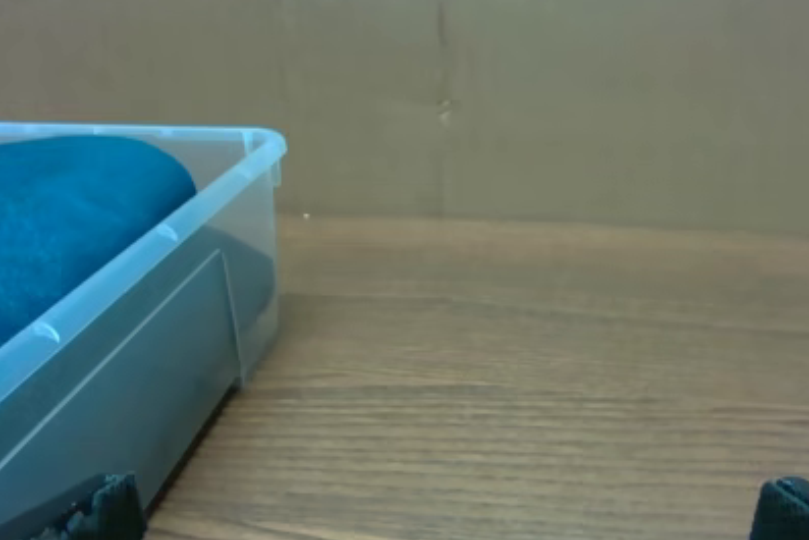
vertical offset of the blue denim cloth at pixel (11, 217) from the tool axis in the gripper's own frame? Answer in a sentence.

The up/down move of the end effector in its own frame that lines it up with the blue denim cloth at pixel (11, 217) is 34 millimetres down.

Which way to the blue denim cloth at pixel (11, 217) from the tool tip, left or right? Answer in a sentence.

For the blue denim cloth at pixel (11, 217), it's left.

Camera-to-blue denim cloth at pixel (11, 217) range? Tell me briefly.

About 307 millimetres from the camera.

